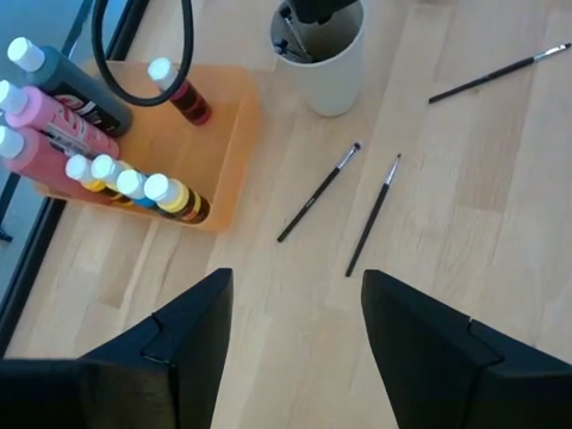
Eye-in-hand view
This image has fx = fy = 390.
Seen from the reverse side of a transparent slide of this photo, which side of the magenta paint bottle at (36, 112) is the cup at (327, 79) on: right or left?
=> left
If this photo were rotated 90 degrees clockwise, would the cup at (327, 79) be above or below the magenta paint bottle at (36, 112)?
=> below
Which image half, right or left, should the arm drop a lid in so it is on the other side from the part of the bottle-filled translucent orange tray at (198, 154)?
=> right
